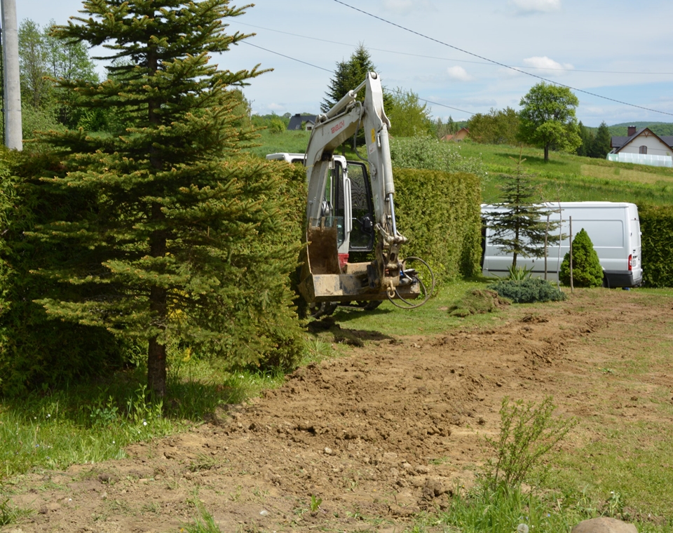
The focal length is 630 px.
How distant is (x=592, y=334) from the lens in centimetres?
1126

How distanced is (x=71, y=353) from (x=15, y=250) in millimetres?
1187

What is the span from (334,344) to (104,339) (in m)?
3.74

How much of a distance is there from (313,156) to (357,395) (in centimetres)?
498

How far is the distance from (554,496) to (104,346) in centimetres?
479

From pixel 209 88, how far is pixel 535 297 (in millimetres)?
10997

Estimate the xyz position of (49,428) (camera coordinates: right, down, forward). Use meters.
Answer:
(-2.40, 1.36, 5.30)

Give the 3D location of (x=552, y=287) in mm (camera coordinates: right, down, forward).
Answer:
(5230, 500, 15312)

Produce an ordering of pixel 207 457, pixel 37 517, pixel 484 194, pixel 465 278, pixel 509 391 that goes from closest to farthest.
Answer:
1. pixel 37 517
2. pixel 207 457
3. pixel 509 391
4. pixel 465 278
5. pixel 484 194

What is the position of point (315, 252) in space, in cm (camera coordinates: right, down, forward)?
(-37, -25, 1082)

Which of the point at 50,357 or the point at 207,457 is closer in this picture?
the point at 207,457

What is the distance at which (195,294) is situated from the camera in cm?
625

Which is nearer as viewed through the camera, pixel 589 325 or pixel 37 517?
pixel 37 517

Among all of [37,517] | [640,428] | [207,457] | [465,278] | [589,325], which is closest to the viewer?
[37,517]

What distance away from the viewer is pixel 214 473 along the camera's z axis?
4723 mm

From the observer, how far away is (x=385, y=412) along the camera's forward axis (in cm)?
645

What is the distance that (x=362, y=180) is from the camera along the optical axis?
12523 millimetres

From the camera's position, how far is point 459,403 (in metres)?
6.91

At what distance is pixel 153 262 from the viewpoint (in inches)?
213

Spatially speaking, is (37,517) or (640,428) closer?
(37,517)

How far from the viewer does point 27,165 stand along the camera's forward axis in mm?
6016

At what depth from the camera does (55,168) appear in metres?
6.17

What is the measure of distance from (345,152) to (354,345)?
1124 inches
